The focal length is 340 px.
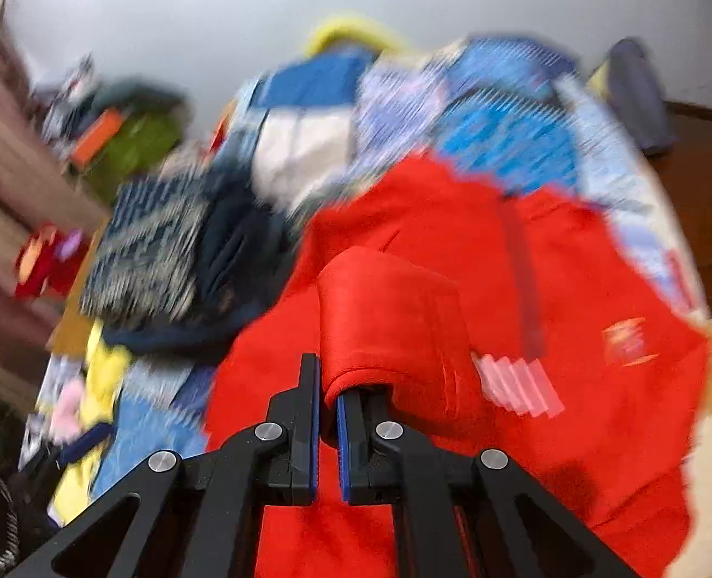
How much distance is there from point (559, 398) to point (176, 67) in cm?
184.8

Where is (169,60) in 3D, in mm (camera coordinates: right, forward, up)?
(-877, 1164, 1129)

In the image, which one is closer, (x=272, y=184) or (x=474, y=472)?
(x=474, y=472)

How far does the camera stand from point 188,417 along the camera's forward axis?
0.372 meters

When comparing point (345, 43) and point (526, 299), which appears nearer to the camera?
point (526, 299)

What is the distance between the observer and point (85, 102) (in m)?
1.002

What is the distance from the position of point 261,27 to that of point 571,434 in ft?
5.214

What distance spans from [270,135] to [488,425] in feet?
1.808

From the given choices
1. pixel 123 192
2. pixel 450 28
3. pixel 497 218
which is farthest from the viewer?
pixel 450 28

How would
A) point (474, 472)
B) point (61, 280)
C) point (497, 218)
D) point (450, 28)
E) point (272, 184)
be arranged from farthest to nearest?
1. point (450, 28)
2. point (61, 280)
3. point (272, 184)
4. point (497, 218)
5. point (474, 472)

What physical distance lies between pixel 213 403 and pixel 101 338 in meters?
0.214

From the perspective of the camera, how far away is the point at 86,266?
2.498 ft

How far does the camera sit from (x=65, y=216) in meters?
1.232

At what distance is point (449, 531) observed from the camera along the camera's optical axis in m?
0.048

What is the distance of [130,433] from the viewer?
36.2 centimetres

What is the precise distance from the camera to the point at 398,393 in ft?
0.345

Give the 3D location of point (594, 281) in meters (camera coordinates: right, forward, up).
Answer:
(0.231, 0.263, 0.006)

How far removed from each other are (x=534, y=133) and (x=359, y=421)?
0.480m

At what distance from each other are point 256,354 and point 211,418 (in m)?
0.079

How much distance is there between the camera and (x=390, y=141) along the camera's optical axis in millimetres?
478

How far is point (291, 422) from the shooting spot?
0.279 feet

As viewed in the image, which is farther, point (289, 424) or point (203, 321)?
point (203, 321)

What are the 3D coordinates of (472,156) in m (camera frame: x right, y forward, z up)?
(0.162, 0.412, 0.177)
